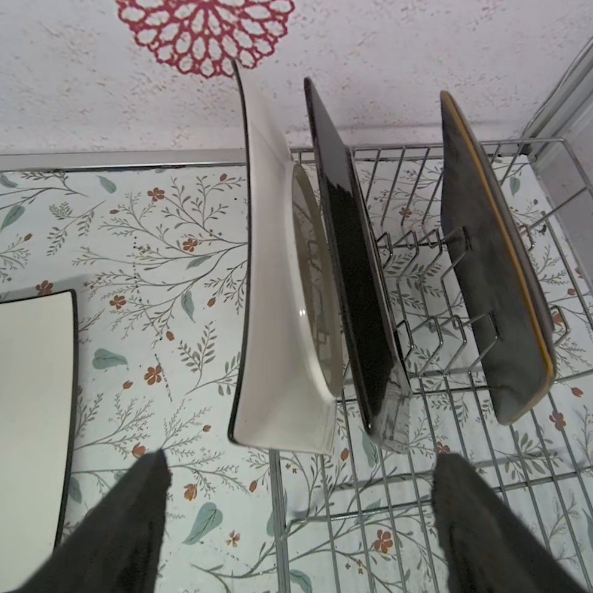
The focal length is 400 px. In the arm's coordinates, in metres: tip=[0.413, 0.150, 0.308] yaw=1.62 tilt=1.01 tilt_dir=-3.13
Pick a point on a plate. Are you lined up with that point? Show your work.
Plate: pixel (368, 323)
Where the gripper would land if lowered vertically: (279, 498)
Gap right in the image ~ 0.039 m
Gap up in the image ~ 0.067 m
Image right, in the arm's axes = (cos(yaw), sin(yaw)) = (cos(1.62), sin(1.62)) = (-0.049, 0.999)
Image up, in the arm's axes = (-sin(yaw), cos(yaw)) = (-0.999, -0.049)
Move = gap right * image right + gap up * image up = 0.039 * (-0.049, 0.999) + 0.067 * (-0.999, -0.049) = (-0.069, 0.036) m
New position = tip + move = (0.413, 0.150) + (-0.069, 0.036) = (0.344, 0.186) m
Length of the move = sqrt((-0.069)**2 + 0.036**2) = 0.078 m
Lined up (within 0.02 m)? 0.078 >= 0.02, so no
